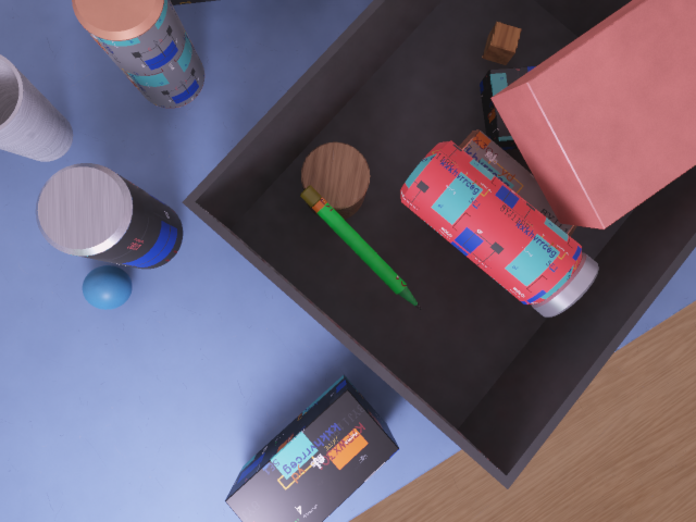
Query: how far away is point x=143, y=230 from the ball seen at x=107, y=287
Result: 9 cm.
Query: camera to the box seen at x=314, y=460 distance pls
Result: 35 cm.
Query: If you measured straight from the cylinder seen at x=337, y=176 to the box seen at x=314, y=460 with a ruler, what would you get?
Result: 23 cm.
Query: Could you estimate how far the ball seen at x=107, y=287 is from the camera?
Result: 39 cm.
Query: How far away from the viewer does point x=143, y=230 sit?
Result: 34 cm.
